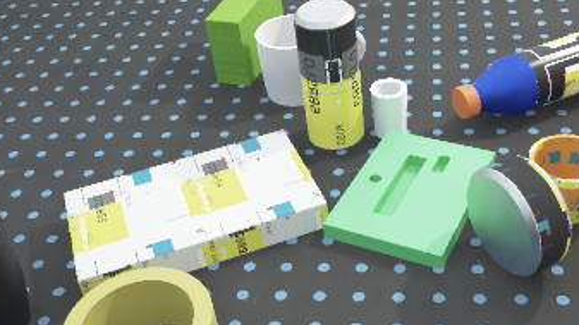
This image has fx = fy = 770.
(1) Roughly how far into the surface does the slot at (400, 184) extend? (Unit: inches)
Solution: 0.5
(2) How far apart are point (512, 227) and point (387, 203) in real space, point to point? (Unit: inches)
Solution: 5.3
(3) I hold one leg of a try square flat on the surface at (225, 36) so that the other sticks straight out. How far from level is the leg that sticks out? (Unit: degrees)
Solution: 0
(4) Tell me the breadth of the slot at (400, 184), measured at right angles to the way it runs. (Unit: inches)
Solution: 0.7
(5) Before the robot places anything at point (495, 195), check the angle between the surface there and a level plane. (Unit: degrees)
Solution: 90
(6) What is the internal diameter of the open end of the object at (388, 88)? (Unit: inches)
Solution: 0.9
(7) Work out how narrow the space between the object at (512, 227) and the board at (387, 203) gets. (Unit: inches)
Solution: 0.4
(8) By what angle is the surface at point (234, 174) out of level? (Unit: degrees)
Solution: 0
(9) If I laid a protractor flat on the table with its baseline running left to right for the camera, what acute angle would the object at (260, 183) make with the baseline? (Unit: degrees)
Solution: 18
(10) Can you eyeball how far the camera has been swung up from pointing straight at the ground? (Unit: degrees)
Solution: 53
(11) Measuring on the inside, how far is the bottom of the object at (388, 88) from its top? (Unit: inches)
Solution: 1.7
